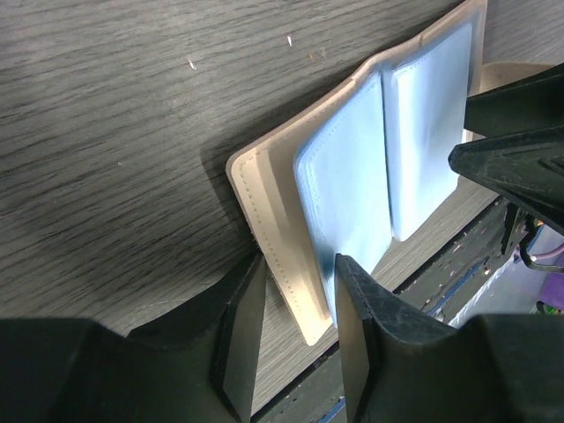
The actual distance between the spot at pixel (204, 96) and the spot at pixel (513, 281) is close to 0.515 meters.
In this image, the depth of the spot at pixel (19, 89) is roughly 0.084 meters.
The range from the camera to the spot at pixel (513, 281) is 0.485 meters.
Along the camera's viewing axis, the spot at pixel (204, 96) is 0.110 meters out.
Of the spot at pixel (67, 92) and the spot at pixel (467, 205), the more remote from the camera is the spot at pixel (467, 205).
In this image, the depth of the spot at pixel (418, 22) is roughly 0.156 meters.
A straight line from the spot at pixel (515, 125) to the spot at pixel (418, 22) would be 0.078 meters long.
